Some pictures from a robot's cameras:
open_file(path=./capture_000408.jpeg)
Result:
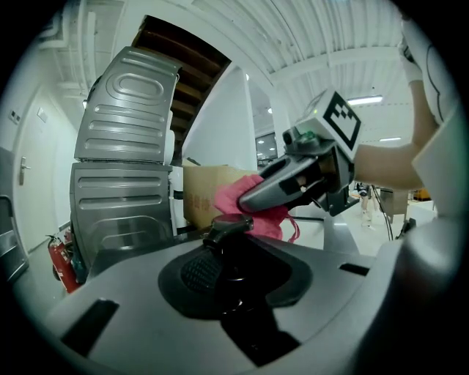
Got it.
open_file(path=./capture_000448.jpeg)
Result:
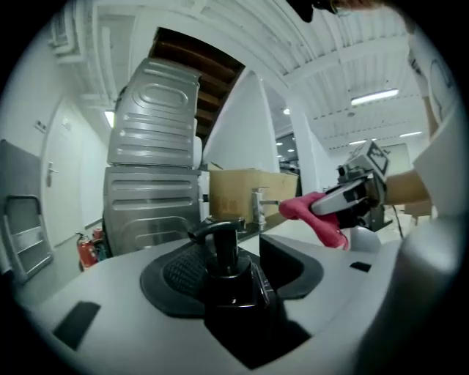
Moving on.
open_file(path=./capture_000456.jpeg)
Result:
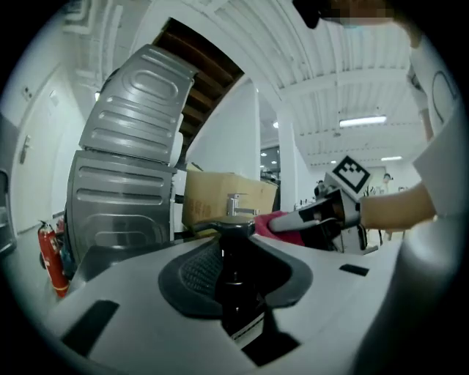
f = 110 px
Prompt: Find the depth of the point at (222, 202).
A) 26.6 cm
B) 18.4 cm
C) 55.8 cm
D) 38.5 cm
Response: C) 55.8 cm

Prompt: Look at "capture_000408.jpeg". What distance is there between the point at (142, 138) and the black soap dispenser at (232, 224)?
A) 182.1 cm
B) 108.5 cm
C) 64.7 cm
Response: C) 64.7 cm

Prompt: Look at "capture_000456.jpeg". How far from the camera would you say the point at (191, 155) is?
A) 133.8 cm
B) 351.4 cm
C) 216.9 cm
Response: C) 216.9 cm

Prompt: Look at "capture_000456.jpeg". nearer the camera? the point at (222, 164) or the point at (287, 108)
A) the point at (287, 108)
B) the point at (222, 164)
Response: B) the point at (222, 164)

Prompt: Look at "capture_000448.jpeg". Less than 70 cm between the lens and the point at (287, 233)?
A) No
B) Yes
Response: B) Yes

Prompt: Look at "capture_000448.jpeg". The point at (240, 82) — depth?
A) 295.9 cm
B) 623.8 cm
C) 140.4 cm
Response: C) 140.4 cm

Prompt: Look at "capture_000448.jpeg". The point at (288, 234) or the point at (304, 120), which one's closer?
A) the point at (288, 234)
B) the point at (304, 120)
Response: A) the point at (288, 234)

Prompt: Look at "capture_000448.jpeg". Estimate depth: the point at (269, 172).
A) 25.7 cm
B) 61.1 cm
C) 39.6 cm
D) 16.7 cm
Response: B) 61.1 cm

